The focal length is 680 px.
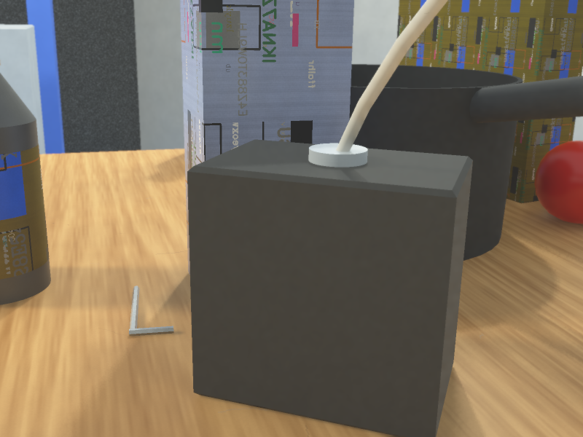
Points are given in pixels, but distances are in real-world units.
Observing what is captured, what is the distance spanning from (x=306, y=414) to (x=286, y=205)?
87mm

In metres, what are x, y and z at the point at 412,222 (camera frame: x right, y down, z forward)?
(0.042, 0.001, 0.236)

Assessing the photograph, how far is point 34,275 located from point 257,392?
0.17m

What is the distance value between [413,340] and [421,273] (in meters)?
0.03

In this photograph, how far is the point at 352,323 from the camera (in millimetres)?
254

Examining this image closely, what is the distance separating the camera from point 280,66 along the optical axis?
0.33 m

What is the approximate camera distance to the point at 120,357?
320 millimetres

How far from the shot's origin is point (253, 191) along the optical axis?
0.830ft

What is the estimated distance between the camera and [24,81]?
171.9cm

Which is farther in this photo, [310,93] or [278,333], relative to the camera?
[310,93]

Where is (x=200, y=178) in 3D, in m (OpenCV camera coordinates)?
(-0.035, -0.015, 0.259)

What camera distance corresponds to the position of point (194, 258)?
0.883ft

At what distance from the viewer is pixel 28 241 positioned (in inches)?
14.84

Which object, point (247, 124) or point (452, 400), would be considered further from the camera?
point (247, 124)

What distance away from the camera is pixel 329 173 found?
0.25 metres

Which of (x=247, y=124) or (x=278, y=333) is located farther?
(x=247, y=124)

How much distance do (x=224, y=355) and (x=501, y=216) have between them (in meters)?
0.28

